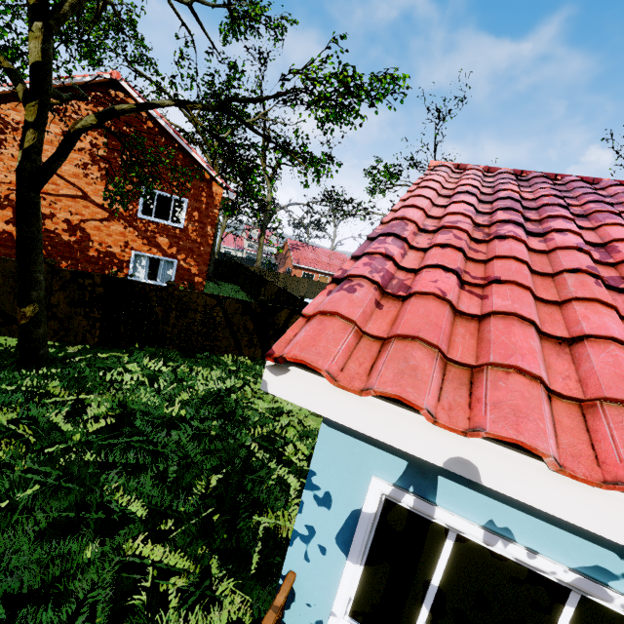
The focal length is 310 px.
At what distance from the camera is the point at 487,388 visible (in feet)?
5.58

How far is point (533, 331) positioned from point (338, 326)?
4.28ft

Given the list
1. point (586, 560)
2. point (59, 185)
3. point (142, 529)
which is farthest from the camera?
point (59, 185)

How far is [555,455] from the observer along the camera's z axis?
1.42 m

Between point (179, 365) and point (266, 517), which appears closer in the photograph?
point (266, 517)

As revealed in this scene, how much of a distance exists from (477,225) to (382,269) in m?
1.88

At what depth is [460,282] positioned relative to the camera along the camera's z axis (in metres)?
2.69

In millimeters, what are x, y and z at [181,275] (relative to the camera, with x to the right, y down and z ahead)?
(-6649, -1868, 15938)

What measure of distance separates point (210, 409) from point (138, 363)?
3714mm

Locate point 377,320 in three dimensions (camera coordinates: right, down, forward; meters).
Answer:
(0.48, 0.06, 2.26)

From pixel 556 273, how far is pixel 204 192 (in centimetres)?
1573

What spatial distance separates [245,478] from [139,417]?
10.1 ft

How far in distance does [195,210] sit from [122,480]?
520 inches

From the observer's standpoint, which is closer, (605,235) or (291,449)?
(605,235)

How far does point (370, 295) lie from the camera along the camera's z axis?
2.39m

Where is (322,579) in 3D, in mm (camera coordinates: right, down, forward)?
(86, 2257, 2631)

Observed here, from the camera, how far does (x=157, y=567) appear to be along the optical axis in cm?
421

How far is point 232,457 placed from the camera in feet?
22.5

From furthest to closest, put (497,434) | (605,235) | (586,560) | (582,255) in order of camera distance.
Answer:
(605,235) → (582,255) → (586,560) → (497,434)

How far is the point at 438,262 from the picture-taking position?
2744mm

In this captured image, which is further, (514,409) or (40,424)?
(40,424)

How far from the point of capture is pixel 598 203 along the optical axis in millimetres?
4172

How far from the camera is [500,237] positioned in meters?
3.28
